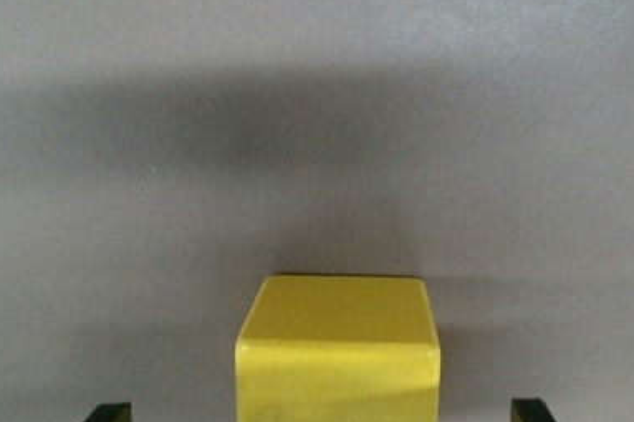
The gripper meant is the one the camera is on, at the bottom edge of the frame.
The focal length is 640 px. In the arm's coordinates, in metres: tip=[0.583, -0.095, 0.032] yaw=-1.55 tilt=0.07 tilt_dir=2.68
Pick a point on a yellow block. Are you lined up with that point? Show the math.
Yellow block: at (336, 351)
Going straight down, the gripper lands at: (322, 412)
Error right in the picture ~ 0.004 m
Error up in the picture ~ 0.016 m
Picture right, in the arm's axes = (cos(yaw), sin(yaw)) = (cos(-1.55), sin(-1.55)) = (0.021, -1.000)
Picture up, in the arm's axes = (-sin(yaw), cos(yaw)) = (1.000, 0.021)
Move = error right * picture right + error up * picture up = 0.004 * (0.021, -1.000) + 0.016 * (1.000, 0.021) = (0.016, -0.004) m
Goal = tip + move = (0.583, -0.095) + (0.016, -0.004) = (0.599, -0.099) m
Length of the move = sqrt(0.016**2 + (-0.004)**2) = 0.016 m
Lined up (within 0.02 m)? 0.016 < 0.02, so yes
